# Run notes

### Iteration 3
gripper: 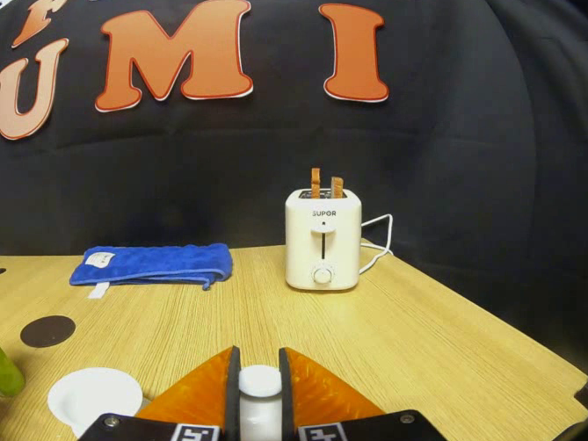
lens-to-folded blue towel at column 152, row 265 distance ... 19.7 in
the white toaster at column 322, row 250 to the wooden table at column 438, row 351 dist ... 9.6 in

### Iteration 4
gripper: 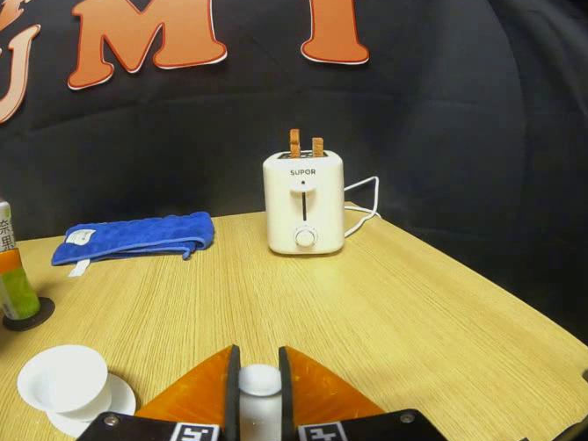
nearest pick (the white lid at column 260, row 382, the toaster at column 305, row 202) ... The white lid
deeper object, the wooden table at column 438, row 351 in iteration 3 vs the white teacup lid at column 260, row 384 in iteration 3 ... The wooden table
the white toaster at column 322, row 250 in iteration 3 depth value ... 17.2 in
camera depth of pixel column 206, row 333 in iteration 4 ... 10.1 in
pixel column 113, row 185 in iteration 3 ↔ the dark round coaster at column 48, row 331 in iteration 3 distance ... 17.2 in
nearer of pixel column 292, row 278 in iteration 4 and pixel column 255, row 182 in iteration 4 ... Pixel column 292, row 278 in iteration 4
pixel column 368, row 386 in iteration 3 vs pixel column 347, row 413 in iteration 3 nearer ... Pixel column 347, row 413 in iteration 3
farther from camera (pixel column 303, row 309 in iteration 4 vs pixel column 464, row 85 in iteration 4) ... Pixel column 464, row 85 in iteration 4
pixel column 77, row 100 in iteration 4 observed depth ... 17.9 in
